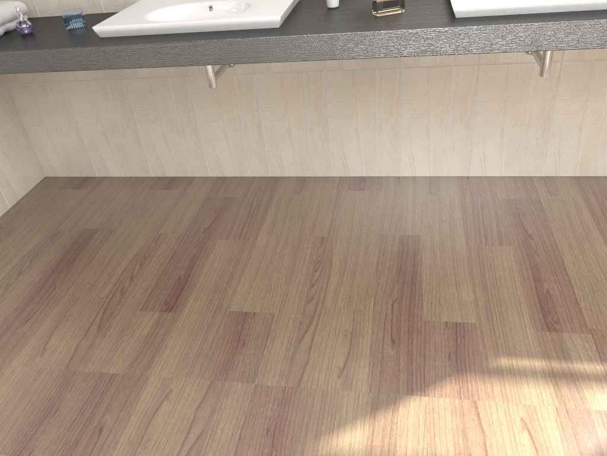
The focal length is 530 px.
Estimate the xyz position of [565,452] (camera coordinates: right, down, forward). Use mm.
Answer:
(629, 537, 1261)

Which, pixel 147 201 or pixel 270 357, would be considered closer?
pixel 270 357

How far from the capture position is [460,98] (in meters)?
2.15

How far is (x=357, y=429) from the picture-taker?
4.47 ft

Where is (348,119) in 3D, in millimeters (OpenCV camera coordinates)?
(197, -470, 2282)

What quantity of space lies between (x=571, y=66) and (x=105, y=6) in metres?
1.87

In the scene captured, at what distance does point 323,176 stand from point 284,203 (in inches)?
10.7

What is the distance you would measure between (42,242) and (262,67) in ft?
3.90

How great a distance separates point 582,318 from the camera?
1.60 metres

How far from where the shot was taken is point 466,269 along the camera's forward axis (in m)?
1.84

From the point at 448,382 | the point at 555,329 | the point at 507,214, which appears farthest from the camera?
the point at 507,214

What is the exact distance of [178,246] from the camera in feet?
6.94

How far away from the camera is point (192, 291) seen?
1.88 meters

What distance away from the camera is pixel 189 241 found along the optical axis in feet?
7.01

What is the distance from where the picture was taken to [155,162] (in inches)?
101

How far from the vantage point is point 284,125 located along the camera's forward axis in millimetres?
2349

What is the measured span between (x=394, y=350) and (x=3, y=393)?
3.85ft

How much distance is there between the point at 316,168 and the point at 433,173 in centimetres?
53

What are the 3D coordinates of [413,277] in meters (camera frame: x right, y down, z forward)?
(0.38, 0.17, 1.83)

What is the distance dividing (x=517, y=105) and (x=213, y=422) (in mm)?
1665

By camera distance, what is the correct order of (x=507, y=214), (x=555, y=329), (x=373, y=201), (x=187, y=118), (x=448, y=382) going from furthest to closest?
(x=187, y=118) > (x=373, y=201) > (x=507, y=214) > (x=555, y=329) > (x=448, y=382)

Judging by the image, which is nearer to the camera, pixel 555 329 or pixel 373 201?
pixel 555 329

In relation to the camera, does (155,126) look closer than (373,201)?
No
